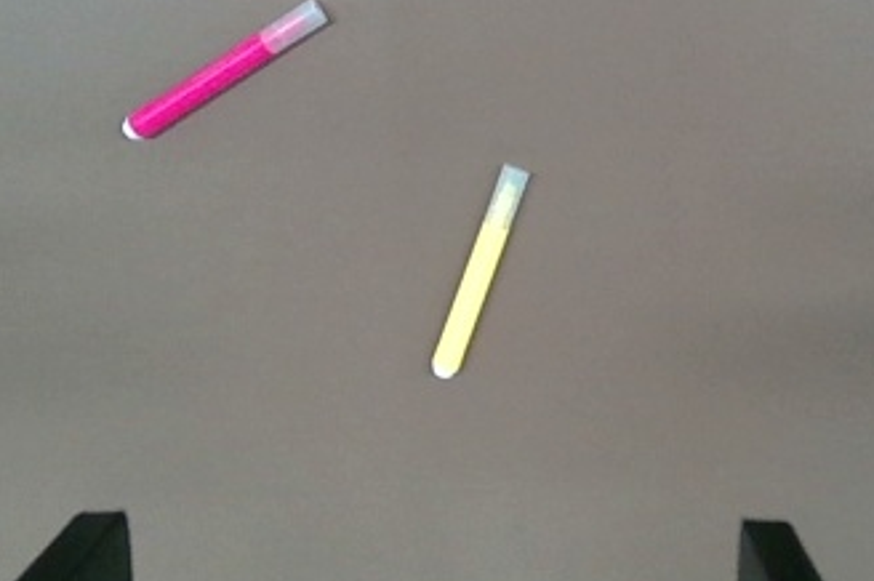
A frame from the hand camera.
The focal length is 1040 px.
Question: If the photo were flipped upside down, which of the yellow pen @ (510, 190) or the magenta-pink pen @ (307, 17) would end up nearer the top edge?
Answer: the yellow pen

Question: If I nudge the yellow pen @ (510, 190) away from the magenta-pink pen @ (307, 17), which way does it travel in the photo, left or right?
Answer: right

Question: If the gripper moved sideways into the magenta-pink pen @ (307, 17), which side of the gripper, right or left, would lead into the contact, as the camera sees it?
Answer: left

